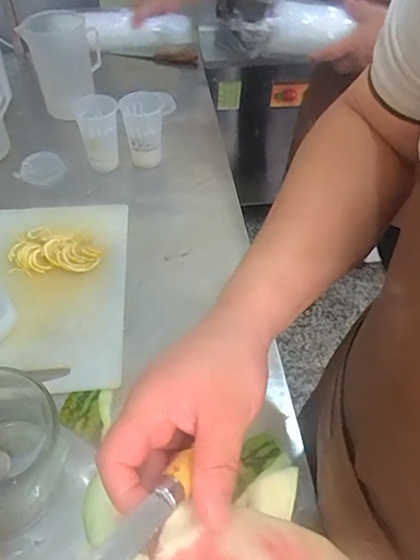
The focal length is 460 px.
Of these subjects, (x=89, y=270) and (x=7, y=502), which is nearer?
(x=7, y=502)

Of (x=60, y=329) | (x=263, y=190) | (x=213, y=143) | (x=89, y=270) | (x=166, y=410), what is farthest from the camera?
(x=263, y=190)

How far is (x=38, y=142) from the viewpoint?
3.510ft

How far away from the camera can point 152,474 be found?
28.5cm

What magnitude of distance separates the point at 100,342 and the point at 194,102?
1053mm

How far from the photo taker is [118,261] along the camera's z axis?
31.07 inches

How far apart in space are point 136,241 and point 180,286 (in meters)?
0.121

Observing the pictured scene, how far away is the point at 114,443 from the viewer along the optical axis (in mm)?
263

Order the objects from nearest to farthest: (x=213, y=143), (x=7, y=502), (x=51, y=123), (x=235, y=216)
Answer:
(x=7, y=502) → (x=235, y=216) → (x=51, y=123) → (x=213, y=143)

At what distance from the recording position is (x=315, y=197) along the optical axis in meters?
0.358

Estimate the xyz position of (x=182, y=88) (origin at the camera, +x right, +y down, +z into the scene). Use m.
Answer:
(-0.086, -0.586, 1.396)

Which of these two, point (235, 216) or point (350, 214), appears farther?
point (235, 216)

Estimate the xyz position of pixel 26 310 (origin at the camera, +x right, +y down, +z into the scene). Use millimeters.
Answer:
(-284, 46, 702)

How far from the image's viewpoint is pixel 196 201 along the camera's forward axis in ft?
3.015

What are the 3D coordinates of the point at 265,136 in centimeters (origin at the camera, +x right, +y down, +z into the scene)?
(22.4, -58.2, 185.4)

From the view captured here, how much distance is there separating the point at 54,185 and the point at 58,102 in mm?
350

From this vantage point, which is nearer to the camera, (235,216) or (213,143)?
(235,216)

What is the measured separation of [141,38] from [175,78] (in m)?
0.247

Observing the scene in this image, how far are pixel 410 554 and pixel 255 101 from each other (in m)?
1.636

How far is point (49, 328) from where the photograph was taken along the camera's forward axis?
67.9cm

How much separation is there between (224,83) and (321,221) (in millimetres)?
1382

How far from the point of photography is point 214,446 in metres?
0.266

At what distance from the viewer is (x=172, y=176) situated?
0.978 m
